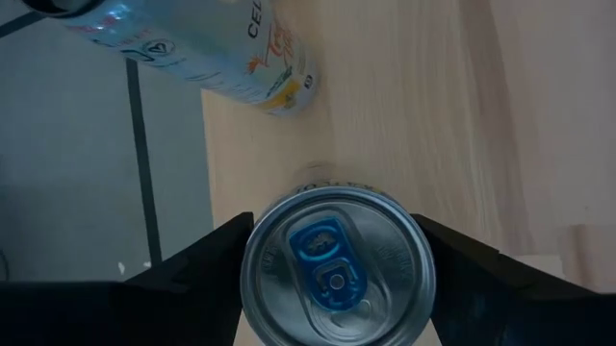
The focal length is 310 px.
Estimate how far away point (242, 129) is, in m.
0.242
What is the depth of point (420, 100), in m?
0.202
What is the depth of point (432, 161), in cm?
19.9
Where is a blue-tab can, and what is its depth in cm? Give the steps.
Location: (339, 282)
Endpoints: (243, 263), (432, 263)
Span in pixels = 432 - 243 = 189 px
True span ≈ 5.1 cm
Depth = focal length * true span / span in pixels = 310 * 5.1 / 189 = 8.4 cm
